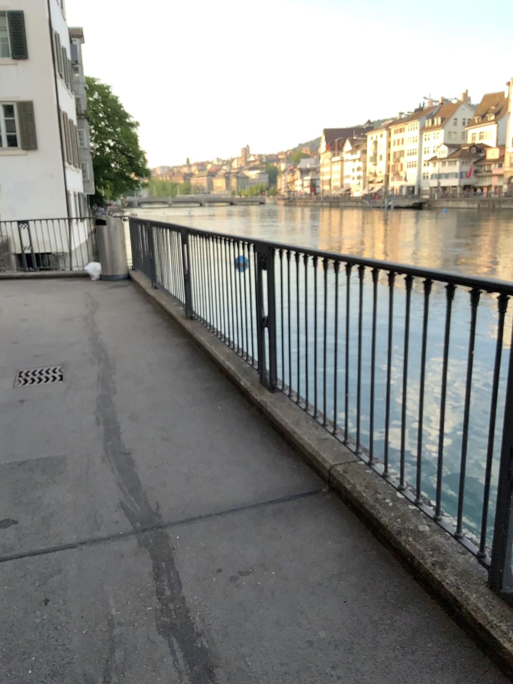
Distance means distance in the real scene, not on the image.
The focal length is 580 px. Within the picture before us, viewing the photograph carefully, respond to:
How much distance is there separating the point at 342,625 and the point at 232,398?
234cm

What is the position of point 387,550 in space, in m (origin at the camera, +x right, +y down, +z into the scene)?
(0.52, 0.85, 2.32)

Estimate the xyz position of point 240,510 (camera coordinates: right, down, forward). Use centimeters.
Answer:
(-8, 79, 266)

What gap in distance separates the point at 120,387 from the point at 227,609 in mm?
2699

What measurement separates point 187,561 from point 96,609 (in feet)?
1.29

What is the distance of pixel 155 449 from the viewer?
334 cm

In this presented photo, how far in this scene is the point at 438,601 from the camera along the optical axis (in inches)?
80.1

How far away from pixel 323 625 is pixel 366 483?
77 cm

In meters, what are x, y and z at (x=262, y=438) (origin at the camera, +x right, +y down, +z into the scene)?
(0.03, 0.59, 3.46)

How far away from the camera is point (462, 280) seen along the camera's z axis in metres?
1.87

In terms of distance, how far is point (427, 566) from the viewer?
2053 mm

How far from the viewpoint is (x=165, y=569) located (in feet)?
7.42

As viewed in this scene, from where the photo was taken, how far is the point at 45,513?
2.69m

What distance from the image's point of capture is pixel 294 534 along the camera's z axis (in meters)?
2.46

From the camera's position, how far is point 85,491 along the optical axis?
2869 millimetres

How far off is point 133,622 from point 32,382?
3152 millimetres

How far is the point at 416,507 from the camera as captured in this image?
2334 mm
